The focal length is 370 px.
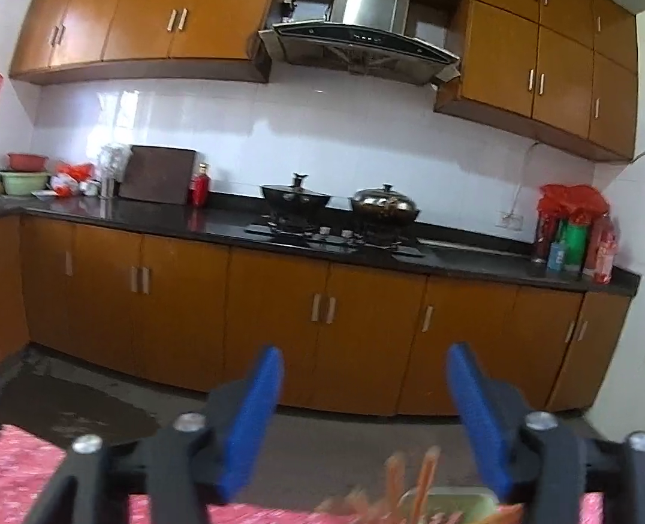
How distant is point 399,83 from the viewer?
1751 mm

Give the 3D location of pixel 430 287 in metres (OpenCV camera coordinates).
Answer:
(0.418, 0.099, 1.385)

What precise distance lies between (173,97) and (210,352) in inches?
53.66

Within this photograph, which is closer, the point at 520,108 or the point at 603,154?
the point at 520,108

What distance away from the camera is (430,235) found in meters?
1.911

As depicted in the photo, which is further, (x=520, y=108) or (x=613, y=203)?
(x=613, y=203)

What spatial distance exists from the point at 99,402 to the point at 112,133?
145.2cm

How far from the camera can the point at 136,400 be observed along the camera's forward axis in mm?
1432

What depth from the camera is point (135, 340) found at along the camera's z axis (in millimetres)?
1451

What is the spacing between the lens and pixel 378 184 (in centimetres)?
186.3

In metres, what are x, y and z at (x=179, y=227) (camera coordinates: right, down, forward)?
(-0.569, -0.134, 1.381)

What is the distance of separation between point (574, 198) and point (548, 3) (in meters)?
1.092

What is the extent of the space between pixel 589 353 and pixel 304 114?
191.6 cm

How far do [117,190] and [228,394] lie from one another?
2.107 m

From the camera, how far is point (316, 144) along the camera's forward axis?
1.825 metres

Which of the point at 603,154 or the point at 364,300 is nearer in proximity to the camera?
the point at 364,300

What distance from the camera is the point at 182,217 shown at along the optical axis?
154.9 centimetres

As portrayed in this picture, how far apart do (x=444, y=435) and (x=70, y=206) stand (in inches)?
81.67

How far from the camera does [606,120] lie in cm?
139.9

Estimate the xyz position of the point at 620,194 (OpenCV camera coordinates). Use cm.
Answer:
(167.5, -39.1, 156.0)

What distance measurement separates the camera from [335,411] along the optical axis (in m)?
1.524
